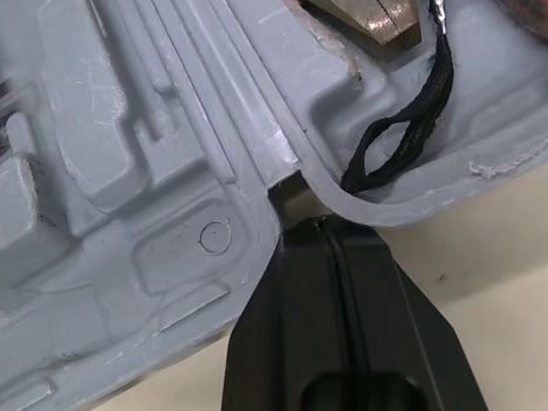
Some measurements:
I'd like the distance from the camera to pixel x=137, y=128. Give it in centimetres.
10.9
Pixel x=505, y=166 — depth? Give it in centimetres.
7.5
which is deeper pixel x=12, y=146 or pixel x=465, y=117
pixel x=12, y=146
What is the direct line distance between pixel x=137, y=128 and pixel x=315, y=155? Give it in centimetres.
4.5
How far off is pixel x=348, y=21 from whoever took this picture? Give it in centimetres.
9.6
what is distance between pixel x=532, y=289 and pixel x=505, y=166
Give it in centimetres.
3.4
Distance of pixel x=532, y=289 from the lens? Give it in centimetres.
9.4
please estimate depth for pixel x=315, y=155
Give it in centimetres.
8.9
